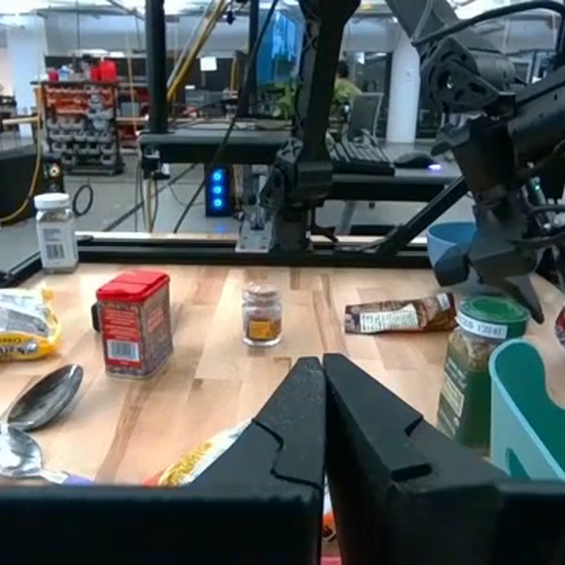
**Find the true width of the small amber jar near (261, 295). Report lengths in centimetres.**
Approx. 4.0 cm.

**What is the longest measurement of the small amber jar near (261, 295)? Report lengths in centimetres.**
Approx. 6.4 cm.

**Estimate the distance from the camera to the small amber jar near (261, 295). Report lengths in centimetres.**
Approx. 50.6 cm.

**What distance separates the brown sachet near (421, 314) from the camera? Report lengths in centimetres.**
Approx. 55.2 cm.

